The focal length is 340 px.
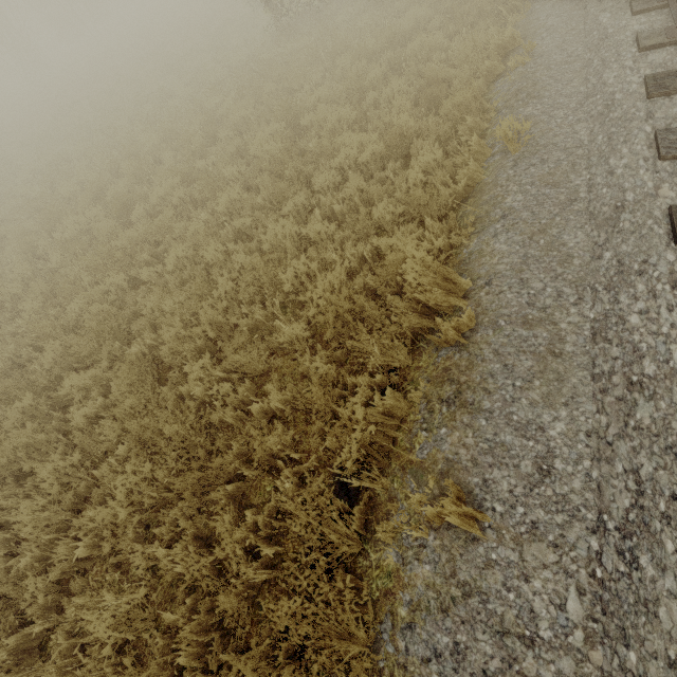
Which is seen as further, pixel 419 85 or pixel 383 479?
pixel 419 85

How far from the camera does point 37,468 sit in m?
4.39

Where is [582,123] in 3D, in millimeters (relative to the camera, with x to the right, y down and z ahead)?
(3146, -2777, 4367)

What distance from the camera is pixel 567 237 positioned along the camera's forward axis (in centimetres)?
347

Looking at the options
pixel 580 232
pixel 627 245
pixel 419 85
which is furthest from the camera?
pixel 419 85

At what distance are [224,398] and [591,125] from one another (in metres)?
5.71

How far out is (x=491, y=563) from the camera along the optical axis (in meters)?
2.25

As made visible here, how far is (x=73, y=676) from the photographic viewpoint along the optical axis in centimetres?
309

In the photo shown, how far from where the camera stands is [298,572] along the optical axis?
2.83m

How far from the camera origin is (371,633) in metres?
2.43

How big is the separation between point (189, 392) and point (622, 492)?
4.35 meters

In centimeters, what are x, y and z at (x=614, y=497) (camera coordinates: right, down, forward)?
(179, 103, 220)

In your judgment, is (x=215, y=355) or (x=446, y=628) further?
(x=215, y=355)

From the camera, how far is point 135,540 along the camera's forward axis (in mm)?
3611

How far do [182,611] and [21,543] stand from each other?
2643mm

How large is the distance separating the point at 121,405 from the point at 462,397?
3.86 m

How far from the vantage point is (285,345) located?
432cm

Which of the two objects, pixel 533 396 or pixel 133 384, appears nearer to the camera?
pixel 533 396

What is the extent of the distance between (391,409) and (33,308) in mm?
8171

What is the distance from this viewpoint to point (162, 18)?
29.5 meters

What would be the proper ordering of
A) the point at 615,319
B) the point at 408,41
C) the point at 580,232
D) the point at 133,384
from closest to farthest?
the point at 615,319
the point at 580,232
the point at 133,384
the point at 408,41

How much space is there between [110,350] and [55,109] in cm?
2395

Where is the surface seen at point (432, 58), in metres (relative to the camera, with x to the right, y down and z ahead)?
(2.12, -6.33, 7.66)
